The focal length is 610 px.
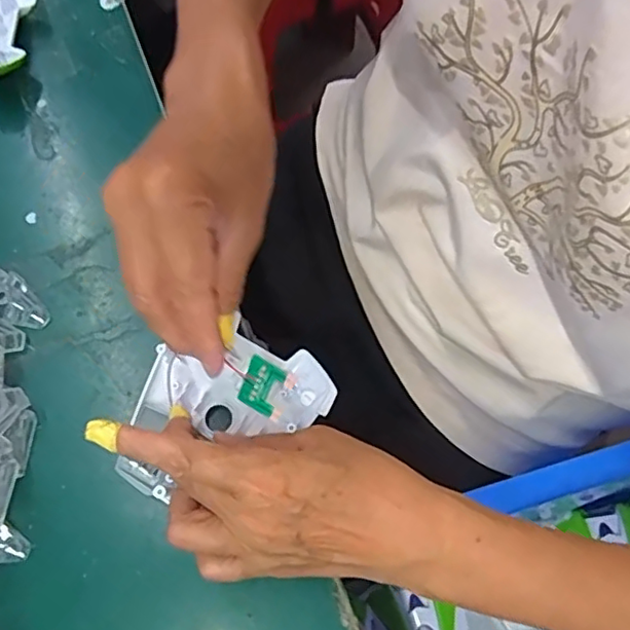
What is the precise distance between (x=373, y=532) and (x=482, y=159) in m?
0.230

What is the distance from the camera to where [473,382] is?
42.9cm

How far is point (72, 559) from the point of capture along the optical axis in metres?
0.307

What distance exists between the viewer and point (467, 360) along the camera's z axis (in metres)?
0.427

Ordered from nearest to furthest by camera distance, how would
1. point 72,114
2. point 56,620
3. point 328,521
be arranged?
point 328,521 < point 56,620 < point 72,114

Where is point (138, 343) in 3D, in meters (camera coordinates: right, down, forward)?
(-0.106, 0.018, 0.355)

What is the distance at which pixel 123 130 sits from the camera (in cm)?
42.2

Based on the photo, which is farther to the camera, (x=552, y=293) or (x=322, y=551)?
(x=552, y=293)

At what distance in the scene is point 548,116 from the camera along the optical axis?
298 millimetres

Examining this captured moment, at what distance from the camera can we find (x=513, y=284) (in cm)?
38.7

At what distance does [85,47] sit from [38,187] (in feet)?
0.378

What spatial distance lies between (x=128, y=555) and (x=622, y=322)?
0.280 metres

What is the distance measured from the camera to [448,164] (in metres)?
0.385

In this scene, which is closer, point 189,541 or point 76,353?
point 189,541

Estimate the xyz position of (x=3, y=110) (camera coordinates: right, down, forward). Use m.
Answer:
(-0.217, -0.140, 0.423)

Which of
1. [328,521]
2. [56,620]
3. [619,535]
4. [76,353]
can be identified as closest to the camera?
[328,521]

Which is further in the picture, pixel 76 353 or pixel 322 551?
pixel 76 353

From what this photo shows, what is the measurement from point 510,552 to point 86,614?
0.215 metres

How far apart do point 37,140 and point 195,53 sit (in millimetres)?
168

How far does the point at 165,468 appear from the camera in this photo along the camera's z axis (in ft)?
0.858

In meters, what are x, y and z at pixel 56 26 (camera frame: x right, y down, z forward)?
(-0.184, -0.201, 0.441)

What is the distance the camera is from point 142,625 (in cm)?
29.7

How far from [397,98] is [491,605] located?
1.065ft
